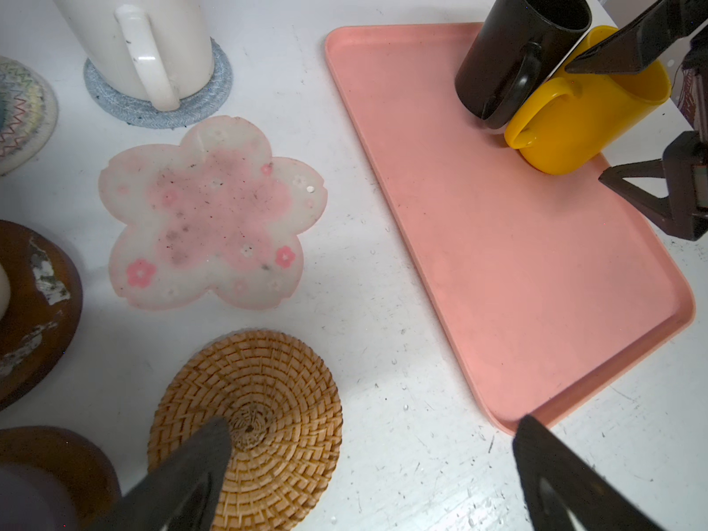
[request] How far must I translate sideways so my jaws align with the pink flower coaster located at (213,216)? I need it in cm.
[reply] left: 11.1
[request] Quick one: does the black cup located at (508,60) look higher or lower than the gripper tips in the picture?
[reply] higher
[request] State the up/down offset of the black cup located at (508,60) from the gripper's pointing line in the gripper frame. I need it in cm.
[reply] up: 11.6
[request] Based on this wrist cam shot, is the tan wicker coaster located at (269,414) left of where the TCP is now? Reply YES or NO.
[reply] YES
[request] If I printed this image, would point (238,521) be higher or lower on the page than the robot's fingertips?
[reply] lower
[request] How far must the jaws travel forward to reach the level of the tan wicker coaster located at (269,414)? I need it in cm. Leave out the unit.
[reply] 6.2
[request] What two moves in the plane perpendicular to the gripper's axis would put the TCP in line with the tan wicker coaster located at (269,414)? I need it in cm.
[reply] left: 6.0; down: 7.3
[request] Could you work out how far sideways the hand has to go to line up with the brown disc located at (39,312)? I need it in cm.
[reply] left: 18.2
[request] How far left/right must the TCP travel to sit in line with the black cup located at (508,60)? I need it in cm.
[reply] right: 12.8
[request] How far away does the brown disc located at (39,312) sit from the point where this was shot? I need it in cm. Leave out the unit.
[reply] 16.6
